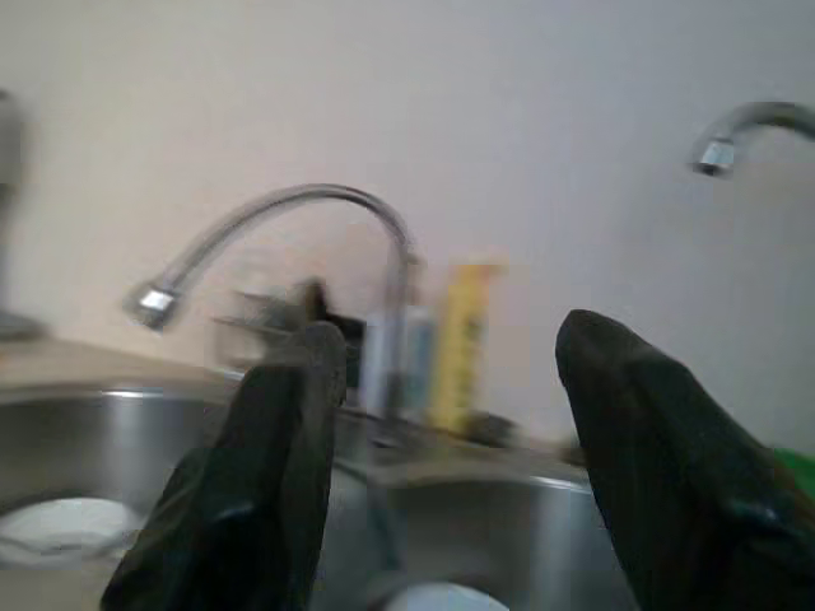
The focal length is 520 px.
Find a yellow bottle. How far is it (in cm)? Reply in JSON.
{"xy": [456, 357], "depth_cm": 55.8}
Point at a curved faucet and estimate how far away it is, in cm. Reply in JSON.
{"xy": [154, 302], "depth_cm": 44.9}
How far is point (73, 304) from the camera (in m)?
0.83
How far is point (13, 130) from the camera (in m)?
0.88
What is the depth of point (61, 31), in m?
0.85
